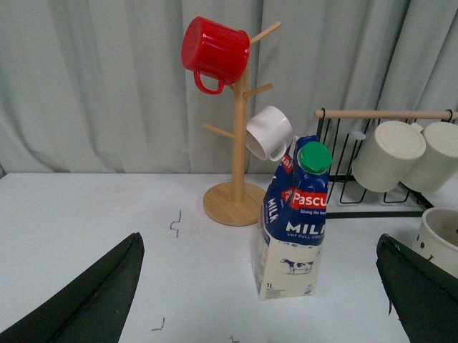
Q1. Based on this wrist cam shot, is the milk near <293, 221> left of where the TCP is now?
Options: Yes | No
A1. No

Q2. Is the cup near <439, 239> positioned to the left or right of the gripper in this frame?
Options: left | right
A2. right

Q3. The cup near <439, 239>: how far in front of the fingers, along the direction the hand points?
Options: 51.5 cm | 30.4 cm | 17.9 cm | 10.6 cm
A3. 17.9 cm

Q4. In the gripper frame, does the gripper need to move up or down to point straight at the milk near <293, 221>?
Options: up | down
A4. down

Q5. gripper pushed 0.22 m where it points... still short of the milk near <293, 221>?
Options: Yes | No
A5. No

